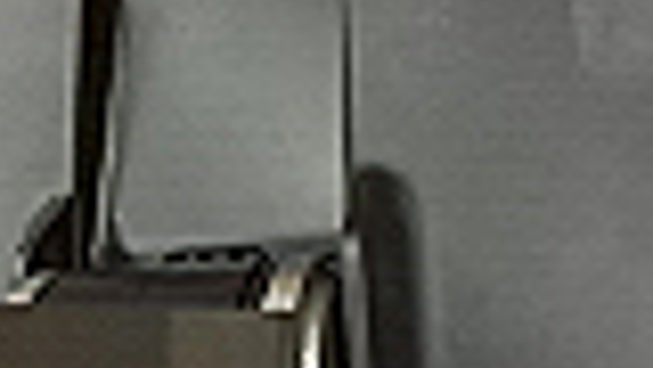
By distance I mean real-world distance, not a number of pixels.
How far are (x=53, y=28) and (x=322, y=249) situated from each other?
24.7cm

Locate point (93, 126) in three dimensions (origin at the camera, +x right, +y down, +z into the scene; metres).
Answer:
(-0.160, -0.040, 0.495)

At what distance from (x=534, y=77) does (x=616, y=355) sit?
150 millimetres

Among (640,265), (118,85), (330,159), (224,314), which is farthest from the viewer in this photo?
(118,85)

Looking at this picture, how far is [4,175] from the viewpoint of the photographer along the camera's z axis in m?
0.492

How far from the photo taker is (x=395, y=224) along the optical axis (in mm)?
413

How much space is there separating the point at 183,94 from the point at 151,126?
32 millimetres

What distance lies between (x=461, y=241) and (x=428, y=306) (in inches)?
1.54

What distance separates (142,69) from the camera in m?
0.512

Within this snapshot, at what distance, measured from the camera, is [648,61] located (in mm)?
404

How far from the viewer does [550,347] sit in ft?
1.290

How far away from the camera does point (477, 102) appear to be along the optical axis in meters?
0.418

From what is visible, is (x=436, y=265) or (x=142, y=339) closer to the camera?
(x=142, y=339)

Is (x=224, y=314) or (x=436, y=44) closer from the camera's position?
(x=224, y=314)

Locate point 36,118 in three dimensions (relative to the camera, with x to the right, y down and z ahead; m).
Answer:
(-0.200, -0.045, 0.493)

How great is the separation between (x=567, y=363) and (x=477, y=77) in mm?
158

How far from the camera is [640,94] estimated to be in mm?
405

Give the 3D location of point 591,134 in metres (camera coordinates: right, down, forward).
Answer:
(0.139, -0.026, 0.407)

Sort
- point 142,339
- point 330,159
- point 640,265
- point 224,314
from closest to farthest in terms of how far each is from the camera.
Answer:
point 142,339 → point 224,314 → point 640,265 → point 330,159

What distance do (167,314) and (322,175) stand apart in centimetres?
22.0

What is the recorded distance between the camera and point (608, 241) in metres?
0.399

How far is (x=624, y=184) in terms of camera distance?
401mm

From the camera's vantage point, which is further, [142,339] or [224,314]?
[224,314]
